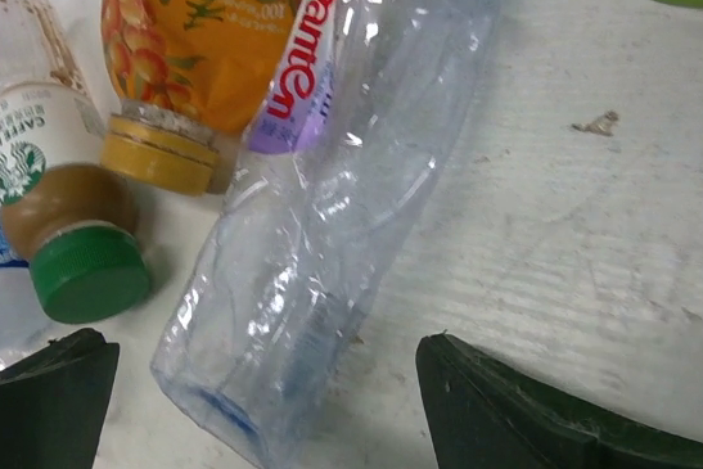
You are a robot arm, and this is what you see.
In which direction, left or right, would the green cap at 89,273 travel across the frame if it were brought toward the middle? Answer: Right
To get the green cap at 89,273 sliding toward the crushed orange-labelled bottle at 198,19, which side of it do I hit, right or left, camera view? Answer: Left
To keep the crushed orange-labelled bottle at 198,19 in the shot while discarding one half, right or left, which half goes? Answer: Right
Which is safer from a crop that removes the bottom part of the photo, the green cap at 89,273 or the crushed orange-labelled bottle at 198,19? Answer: The crushed orange-labelled bottle
